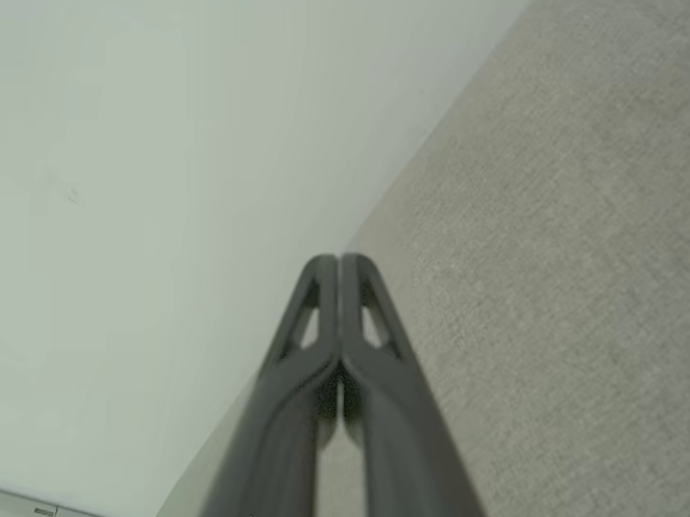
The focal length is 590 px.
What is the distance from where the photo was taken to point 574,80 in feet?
0.967

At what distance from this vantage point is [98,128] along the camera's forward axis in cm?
64.1

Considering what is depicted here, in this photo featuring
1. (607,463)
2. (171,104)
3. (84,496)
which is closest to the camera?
(607,463)

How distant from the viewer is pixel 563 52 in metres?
0.320

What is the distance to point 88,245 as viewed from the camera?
0.734m

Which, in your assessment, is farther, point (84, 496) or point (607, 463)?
point (84, 496)

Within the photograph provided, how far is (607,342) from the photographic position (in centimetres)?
20.9

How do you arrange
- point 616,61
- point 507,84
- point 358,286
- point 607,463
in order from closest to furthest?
point 358,286, point 607,463, point 616,61, point 507,84

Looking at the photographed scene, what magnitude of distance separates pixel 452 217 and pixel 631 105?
0.396 feet

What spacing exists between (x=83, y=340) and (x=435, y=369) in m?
0.686

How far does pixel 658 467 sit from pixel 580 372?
0.044 metres

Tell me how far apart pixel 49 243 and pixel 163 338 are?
20.0 centimetres

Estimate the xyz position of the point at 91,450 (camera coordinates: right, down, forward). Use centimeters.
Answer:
(-43.0, 32.4, 98.8)

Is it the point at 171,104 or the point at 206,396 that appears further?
the point at 206,396

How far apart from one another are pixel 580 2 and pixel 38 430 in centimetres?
98.5

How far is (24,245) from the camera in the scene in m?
0.735

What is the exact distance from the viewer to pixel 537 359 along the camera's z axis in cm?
23.4

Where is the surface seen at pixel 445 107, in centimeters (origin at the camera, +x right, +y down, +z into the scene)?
(10.6, -16.4, 62.6)

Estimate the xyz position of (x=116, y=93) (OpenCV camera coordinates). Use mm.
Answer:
(-246, -178, 618)

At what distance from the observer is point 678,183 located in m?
0.211

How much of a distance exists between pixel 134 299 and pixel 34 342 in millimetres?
185

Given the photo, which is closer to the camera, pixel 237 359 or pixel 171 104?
pixel 171 104

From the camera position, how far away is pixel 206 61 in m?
0.597
